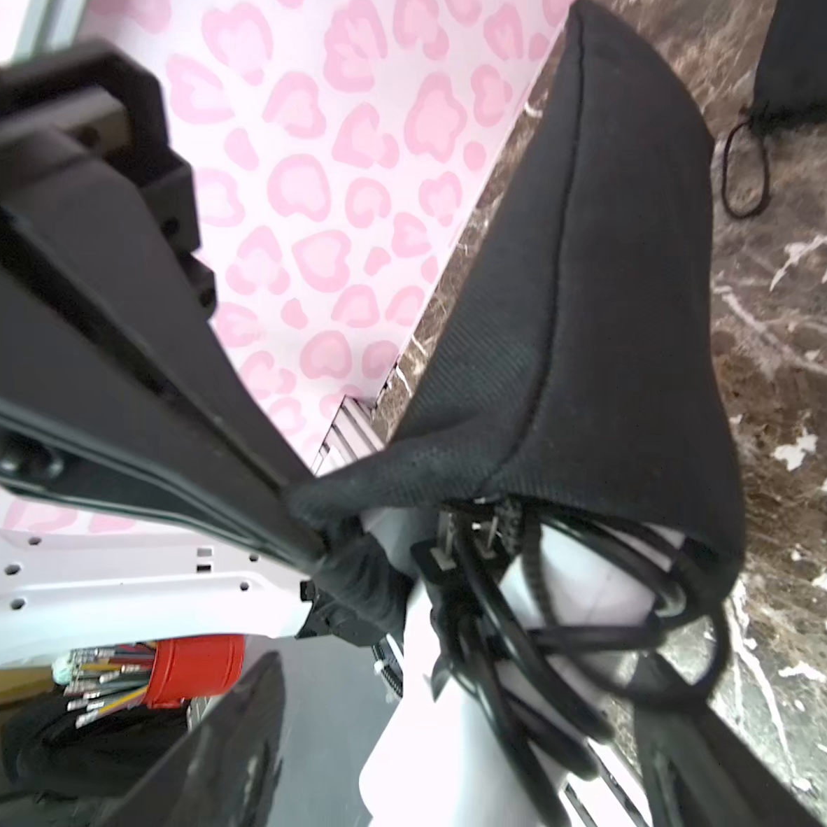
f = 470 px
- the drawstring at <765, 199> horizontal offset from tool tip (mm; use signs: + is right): 206
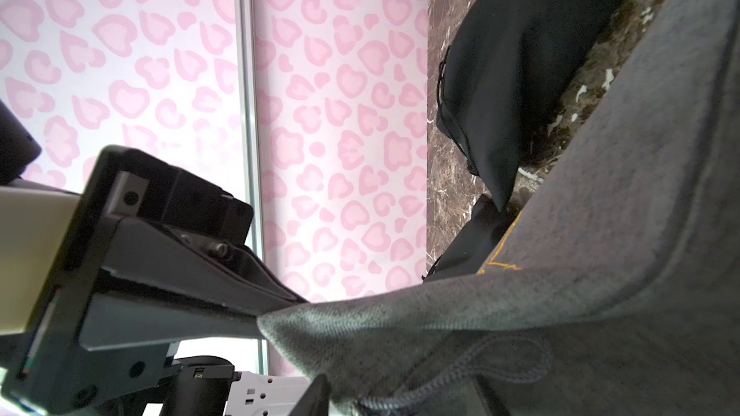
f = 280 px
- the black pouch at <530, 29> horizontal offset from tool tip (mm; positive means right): 95
